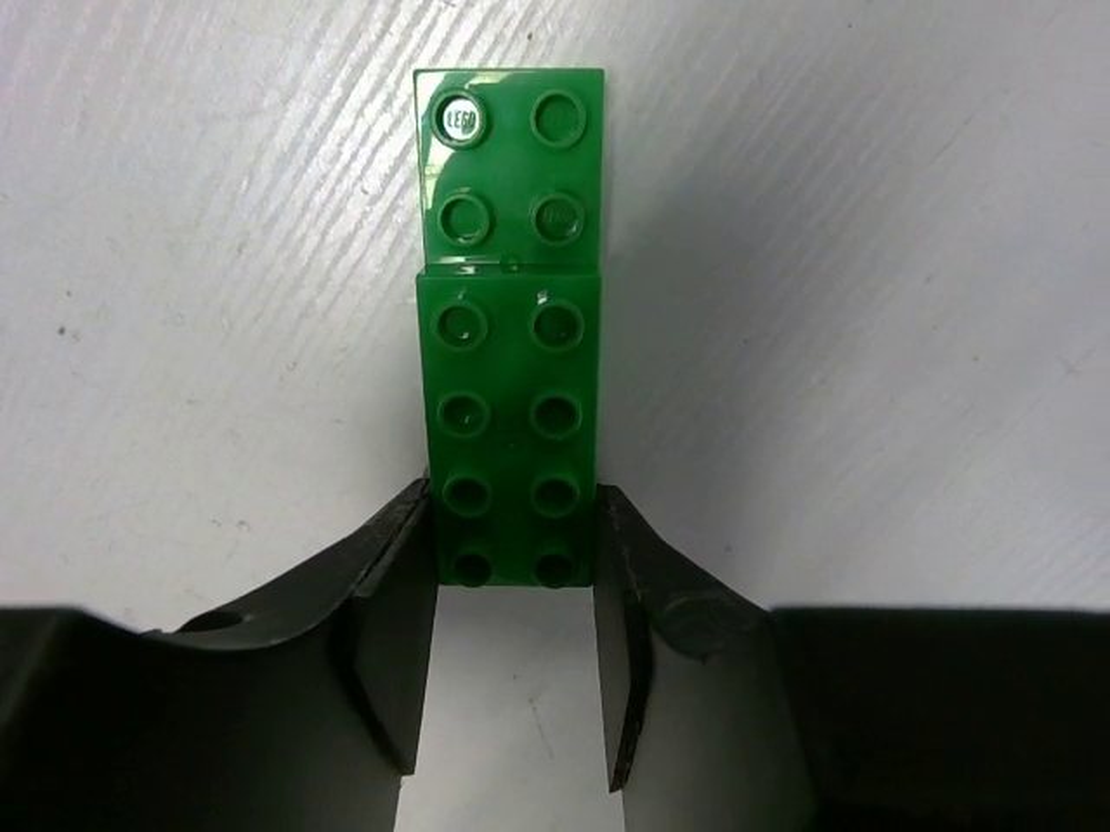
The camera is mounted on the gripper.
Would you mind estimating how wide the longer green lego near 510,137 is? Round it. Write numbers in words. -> three centimetres
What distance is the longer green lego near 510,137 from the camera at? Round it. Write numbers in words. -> twelve centimetres
